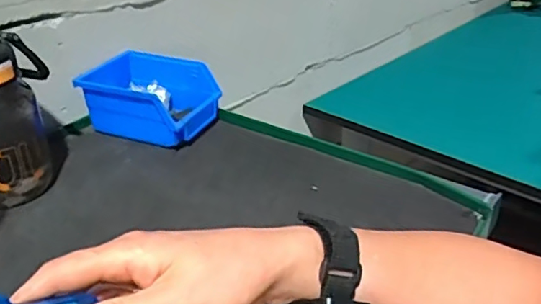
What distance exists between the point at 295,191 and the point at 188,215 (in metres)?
0.108

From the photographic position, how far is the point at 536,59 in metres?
1.172

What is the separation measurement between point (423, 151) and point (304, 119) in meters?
0.242

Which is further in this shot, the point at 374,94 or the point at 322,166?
the point at 374,94

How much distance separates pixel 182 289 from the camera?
0.288 meters

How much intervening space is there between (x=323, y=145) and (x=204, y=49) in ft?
1.013

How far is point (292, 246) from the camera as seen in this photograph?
1.041ft

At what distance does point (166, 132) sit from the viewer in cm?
62.2

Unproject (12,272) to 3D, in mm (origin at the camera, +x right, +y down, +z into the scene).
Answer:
(-214, 100, 459)

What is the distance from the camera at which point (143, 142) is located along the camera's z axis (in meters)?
0.643

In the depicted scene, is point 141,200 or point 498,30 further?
point 498,30

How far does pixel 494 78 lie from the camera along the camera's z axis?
1.117 metres

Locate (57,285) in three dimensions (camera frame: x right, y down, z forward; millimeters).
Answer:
(-111, 70, 289)

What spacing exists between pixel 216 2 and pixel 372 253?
0.563m

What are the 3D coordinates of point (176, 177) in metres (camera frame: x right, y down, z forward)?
(-0.099, 0.027, 0.576)

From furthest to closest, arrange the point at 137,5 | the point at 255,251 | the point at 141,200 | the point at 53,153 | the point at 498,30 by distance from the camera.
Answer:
the point at 498,30 > the point at 137,5 > the point at 53,153 > the point at 141,200 > the point at 255,251

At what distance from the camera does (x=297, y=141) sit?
0.628 metres

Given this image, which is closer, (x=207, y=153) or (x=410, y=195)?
(x=410, y=195)

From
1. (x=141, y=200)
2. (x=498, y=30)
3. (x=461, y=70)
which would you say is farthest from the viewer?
(x=498, y=30)

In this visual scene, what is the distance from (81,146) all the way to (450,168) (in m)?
0.549

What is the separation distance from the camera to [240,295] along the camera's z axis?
0.298 m

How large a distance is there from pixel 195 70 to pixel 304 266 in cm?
40.7

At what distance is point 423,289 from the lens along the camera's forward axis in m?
0.348
